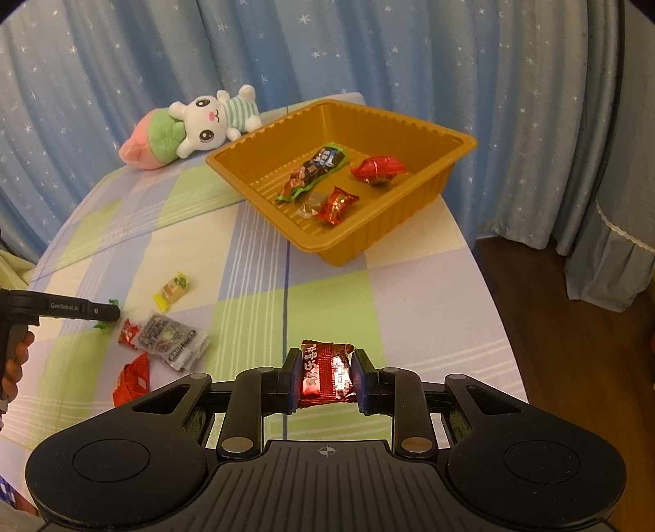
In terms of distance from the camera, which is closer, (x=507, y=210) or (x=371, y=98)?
(x=371, y=98)

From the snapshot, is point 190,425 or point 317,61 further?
point 317,61

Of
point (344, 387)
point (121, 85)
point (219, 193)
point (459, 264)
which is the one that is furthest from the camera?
point (121, 85)

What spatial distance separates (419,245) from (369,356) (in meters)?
0.120

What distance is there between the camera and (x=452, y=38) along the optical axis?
54.0 centimetres

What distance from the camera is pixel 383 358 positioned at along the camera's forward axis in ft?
0.705

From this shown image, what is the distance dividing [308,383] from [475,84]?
2.782ft

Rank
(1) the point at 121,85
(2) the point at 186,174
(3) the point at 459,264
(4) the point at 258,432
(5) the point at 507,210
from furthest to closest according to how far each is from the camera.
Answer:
(5) the point at 507,210
(1) the point at 121,85
(2) the point at 186,174
(3) the point at 459,264
(4) the point at 258,432

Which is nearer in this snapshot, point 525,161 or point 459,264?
point 459,264

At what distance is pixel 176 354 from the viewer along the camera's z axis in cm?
23.1

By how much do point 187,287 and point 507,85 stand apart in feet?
3.369

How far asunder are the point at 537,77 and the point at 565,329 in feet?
2.975

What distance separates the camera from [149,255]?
37.3 cm

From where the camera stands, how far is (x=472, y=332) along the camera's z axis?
21.0 centimetres

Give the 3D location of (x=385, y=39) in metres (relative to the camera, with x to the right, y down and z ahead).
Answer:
(0.157, -0.646, 0.614)

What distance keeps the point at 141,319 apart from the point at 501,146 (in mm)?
1140

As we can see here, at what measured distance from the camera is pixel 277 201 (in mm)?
365

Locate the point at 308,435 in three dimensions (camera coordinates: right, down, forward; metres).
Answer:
(-0.012, 0.103, 0.190)

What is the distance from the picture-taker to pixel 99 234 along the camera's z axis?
46.7 centimetres

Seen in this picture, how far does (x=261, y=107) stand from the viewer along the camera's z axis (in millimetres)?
739

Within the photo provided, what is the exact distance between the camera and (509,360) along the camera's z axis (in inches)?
7.36

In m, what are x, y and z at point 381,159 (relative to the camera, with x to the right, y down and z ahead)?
(0.059, -0.133, 0.308)

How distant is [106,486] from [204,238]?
0.359 m
